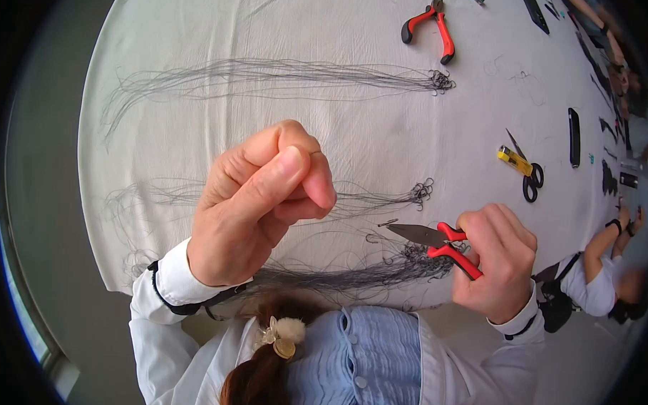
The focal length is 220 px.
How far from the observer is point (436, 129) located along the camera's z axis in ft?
0.714

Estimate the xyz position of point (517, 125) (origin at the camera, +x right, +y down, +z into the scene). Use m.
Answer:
(0.294, -0.118, 0.220)

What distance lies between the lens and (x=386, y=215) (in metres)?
0.237

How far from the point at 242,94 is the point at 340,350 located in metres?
0.269

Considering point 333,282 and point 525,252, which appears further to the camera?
point 333,282

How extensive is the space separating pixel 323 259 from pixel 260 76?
21.4 cm

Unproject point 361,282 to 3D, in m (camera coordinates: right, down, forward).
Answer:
(0.045, 0.097, 0.253)

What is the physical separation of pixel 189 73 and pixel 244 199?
216 millimetres

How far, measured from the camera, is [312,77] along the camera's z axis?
0.200m

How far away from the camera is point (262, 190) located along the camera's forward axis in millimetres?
89

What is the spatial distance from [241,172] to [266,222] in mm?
42

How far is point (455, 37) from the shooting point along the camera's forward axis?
0.618 ft

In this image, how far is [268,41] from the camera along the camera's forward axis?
0.186 metres

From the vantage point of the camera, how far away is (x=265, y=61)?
0.628ft

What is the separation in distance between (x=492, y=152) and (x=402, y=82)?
16.1cm

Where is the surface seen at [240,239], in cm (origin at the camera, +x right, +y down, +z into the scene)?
(-3.9, 1.7, 9.7)

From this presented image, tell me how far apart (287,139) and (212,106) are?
167 millimetres

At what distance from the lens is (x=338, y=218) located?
236 millimetres

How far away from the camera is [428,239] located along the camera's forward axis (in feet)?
0.441
